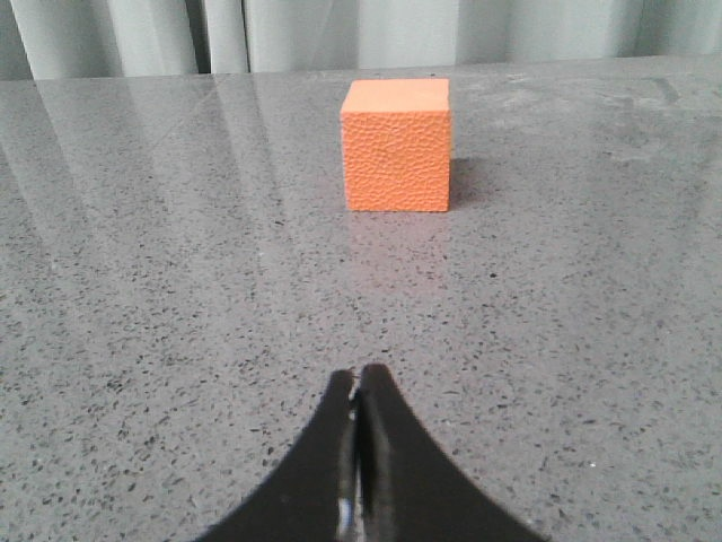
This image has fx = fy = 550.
The orange cube is roughly 5.9 cm across.
The orange cube sits 30.3 cm from the camera.
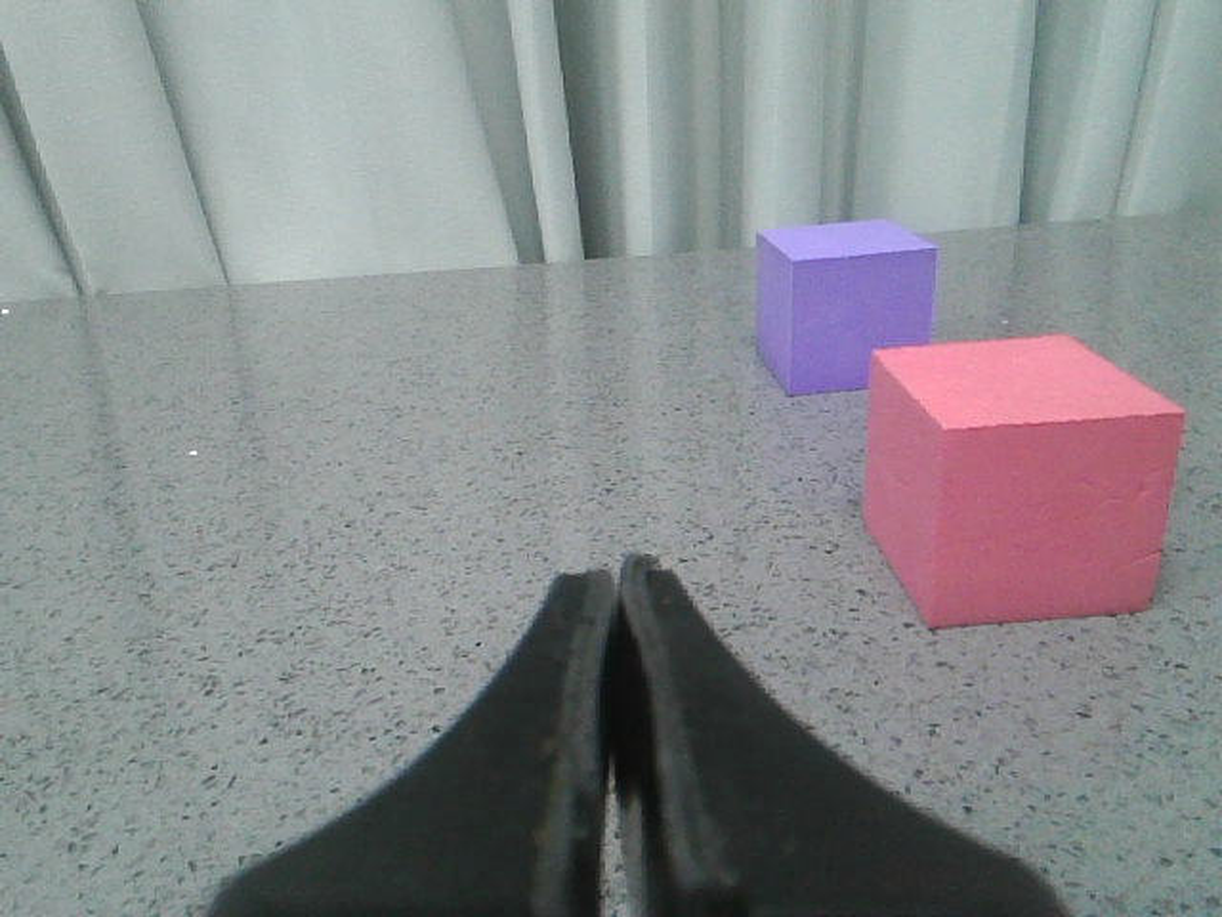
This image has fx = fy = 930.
The purple cube at (844, 300) is roughly 7.9 cm across.
The purple cube at (844, 300) sits 38.7 cm from the camera.
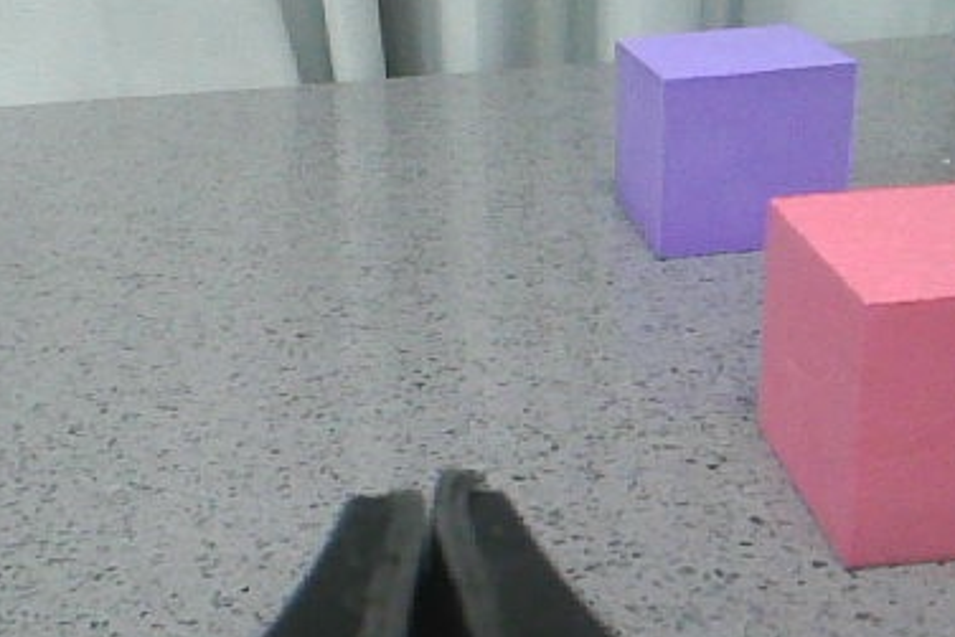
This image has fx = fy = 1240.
The purple cube sits 38.7 cm from the camera.
